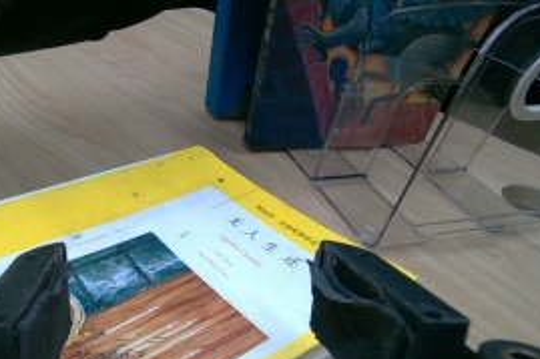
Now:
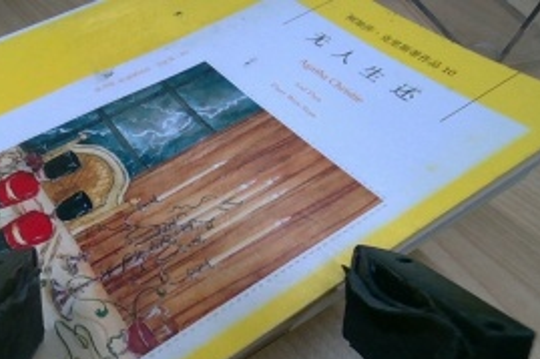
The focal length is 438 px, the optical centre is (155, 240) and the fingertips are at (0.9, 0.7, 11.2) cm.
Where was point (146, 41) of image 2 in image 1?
[109, 214]
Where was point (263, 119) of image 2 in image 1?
[190, 276]
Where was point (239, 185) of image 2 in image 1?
[167, 325]
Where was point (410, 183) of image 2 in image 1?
[290, 326]
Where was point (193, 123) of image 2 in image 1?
[138, 277]
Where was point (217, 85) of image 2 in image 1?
[159, 249]
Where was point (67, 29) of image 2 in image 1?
[50, 199]
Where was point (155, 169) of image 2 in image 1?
[106, 310]
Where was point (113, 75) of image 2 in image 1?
[81, 237]
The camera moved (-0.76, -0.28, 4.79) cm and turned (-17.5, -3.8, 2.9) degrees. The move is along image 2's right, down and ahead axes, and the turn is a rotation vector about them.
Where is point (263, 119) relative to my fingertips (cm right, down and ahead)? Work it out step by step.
Match in image 1: (190, 276)
Lens distortion: small
With the camera's turn undone = (190, 276) rotated by (17.5, 3.8, -2.9) degrees = (219, 138)
Parallax in x = 219 − 263 = -44 px
Pixels from centre = 219 − 155 = 64 px
Depth = (focal length × move right − pixels from centre × move ahead) ÷ parallax = (438 × (-0.76) − 64 × 4.79) ÷ (-44) = (-332.88 − 306.56) ÷ (-44) = -639.44 ÷ (-44) = 14.5 cm
Right of the camera = (x − centre x) × depth ÷ focal length = (263 − 155) × 14.5 ÷ 438 = 3.6 cm
Down from the camera = (y − centre y) × depth ÷ focal length = (119 − 240) × 14.5 ÷ 438 = -4.0 cm
From the fingertips = (right, down, depth) − fingertips = (3.6, -4.0, 14.5) − (0.9, 0.7, 11.2) = (2.7, -4.7, 3.3) cm
Would the fingertips close on that exact spot? no
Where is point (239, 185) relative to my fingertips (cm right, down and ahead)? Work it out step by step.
Match in image 1: (167, 325)
Lens distortion: small
With the camera's turn undone = (167, 325) rotated by (17.5, 3.8, -2.9) degrees = (197, 189)
Parallax in x = 197 − 239 = -42 px
Pixels from centre = 197 − 155 = 42 px
Depth = (focal length × move right − pixels from centre × move ahead) ÷ parallax = (438 × (-0.76) − 42 × 4.79) ÷ (-42) = (-332.88 − 201.18) ÷ (-42) = -534.06 ÷ (-42) = 12.7 cm
Right of the camera = (x − centre x) × depth ÷ focal length = (239 − 155) × 12.7 ÷ 438 = 2.4 cm
Down from the camera = (y − centre y) × depth ÷ focal length = (185 − 240) × 12.7 ÷ 438 = -1.6 cm
From the fingertips = (right, down, depth) − fingertips = (2.4, -1.6, 12.7) − (0.9, 0.7, 11.2) = (1.5, -2.3, 1.5) cm
Would the fingertips close on that exact spot? no
